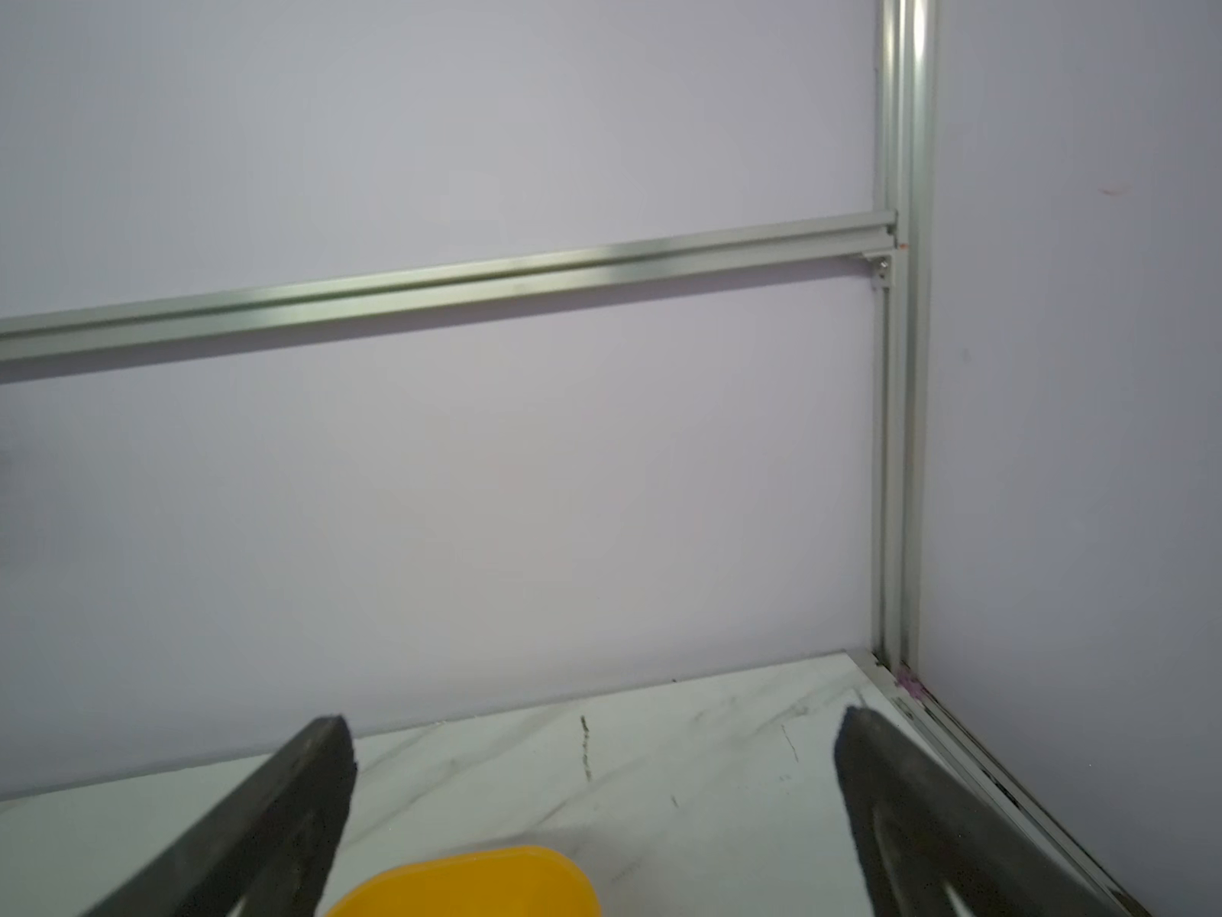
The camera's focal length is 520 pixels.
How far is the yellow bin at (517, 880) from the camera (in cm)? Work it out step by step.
Actual size ≈ 13.0 cm
Edges: (366, 881), (588, 881)
Apparent size = 588 - 366 = 222 px
Distance from the camera = focal length * actual size / apparent size = 520 * 13.0 / 222 = 30.5 cm
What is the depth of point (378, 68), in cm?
40.5
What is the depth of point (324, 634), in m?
0.505
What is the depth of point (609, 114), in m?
0.425
